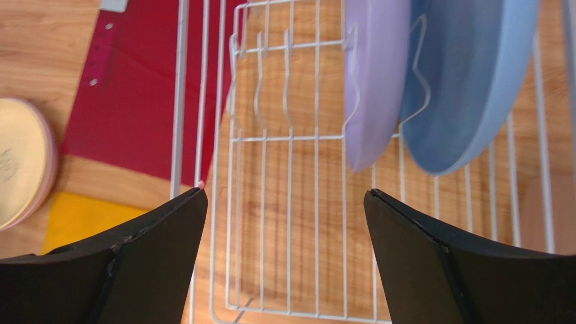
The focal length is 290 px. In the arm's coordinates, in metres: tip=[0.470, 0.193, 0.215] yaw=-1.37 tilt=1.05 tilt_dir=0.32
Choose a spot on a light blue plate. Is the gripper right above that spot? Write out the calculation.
Light blue plate: at (479, 33)
Where the gripper would land: (320, 200)
Error right in the image ~ 0.122 m
Error up in the image ~ 0.107 m
Image right, in the arm's axes = (cos(yaw), sin(yaw)) = (cos(-1.37), sin(-1.37)) = (0.199, -0.980)
Image up, in the arm's axes = (-sin(yaw), cos(yaw)) = (0.980, 0.199)
Move = error right * image right + error up * image up = 0.122 * (0.199, -0.980) + 0.107 * (0.980, 0.199) = (0.129, -0.098) m
New position = tip + move = (0.470, 0.193) + (0.129, -0.098) = (0.599, 0.095) m
Length of the move = sqrt(0.129**2 + (-0.098)**2) = 0.162 m
Lined up (within 0.02 m)? 0.162 >= 0.02, so no
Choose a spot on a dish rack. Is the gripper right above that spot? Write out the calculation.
Dish rack: at (294, 269)
Where the gripper would land: (320, 200)
Error right in the image ~ -0.031 m
Error up in the image ~ -0.078 m
Image right, in the arm's axes = (cos(yaw), sin(yaw)) = (cos(-1.37), sin(-1.37)) = (0.199, -0.980)
Image up, in the arm's axes = (-sin(yaw), cos(yaw)) = (0.980, 0.199)
Move = error right * image right + error up * image up = -0.031 * (0.199, -0.980) + (-0.078) * (0.980, 0.199) = (-0.083, 0.015) m
New position = tip + move = (0.470, 0.193) + (-0.083, 0.015) = (0.387, 0.208) m
Length of the move = sqrt((-0.083)**2 + 0.015**2) = 0.084 m
Lined up (within 0.02 m)? 0.084 >= 0.02, so no
